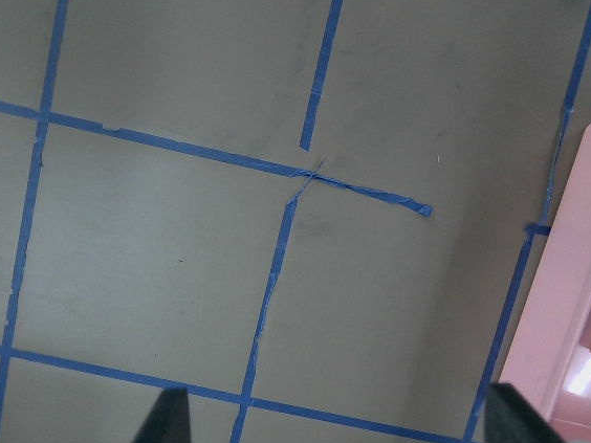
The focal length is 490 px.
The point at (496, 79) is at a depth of 0.456 meters.
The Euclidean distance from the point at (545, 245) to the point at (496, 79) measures 0.170 meters.
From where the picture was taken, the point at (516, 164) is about 0.468 meters away.
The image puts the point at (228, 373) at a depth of 0.494 meters.
